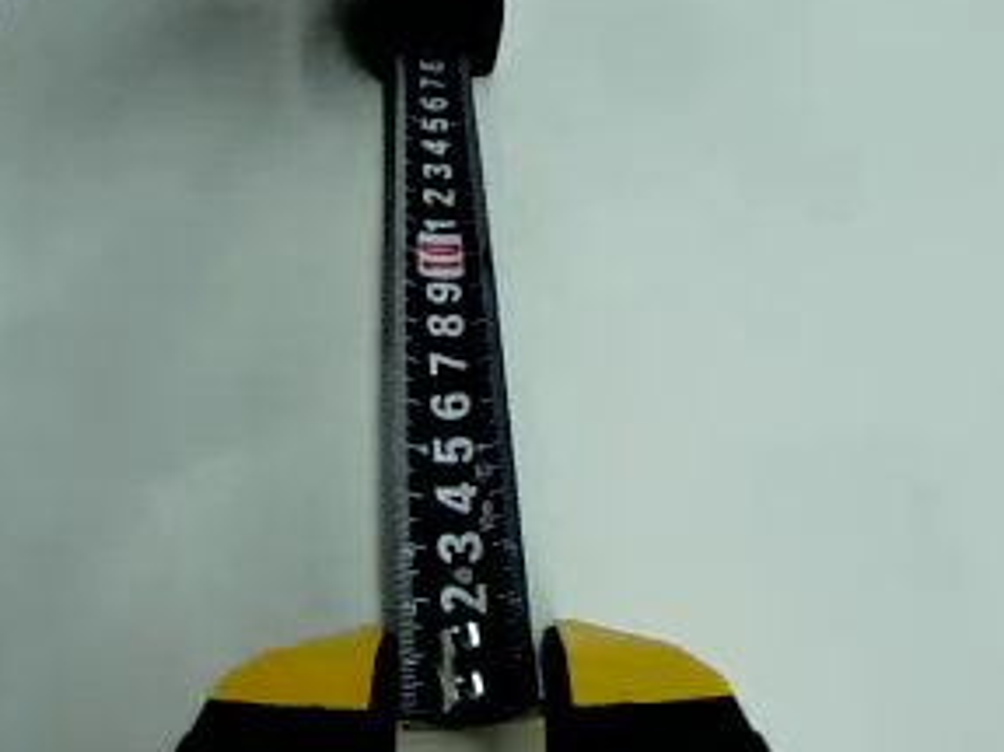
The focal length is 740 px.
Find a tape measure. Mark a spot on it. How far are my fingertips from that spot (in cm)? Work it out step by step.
Where the fingertips would meet: at (499, 618), depth ≈ 12.5 cm
Tape measure: at (460, 620), depth ≈ 11.4 cm
Forward = object depth - fingertip depth = 11.4 - 12.5 = -1.1 cm
Right of the fingertips ≈ -0.7 cm
Down from the fingertips ≈ -0.5 cm
Straight-line distance = sqrt(forward^2 + right^2 + down^2) = sqrt((-1.1)^2 + (-0.7)^2 + (-0.5)^2) = 1.4 cm
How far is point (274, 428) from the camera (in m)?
0.159
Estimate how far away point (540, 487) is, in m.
0.150
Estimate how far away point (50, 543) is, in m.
0.138
